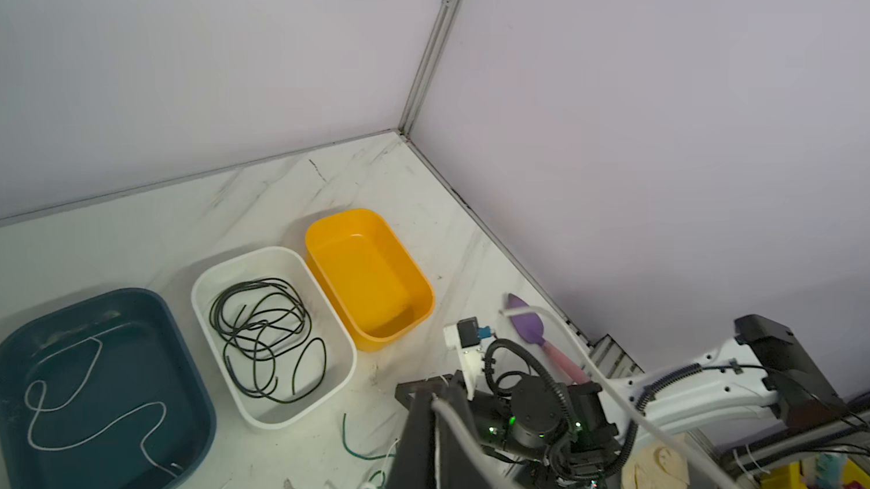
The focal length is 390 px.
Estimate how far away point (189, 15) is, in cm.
58.1
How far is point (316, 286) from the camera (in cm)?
62.1
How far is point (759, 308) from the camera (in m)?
0.672
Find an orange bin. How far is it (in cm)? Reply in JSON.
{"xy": [376, 286], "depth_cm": 73.5}
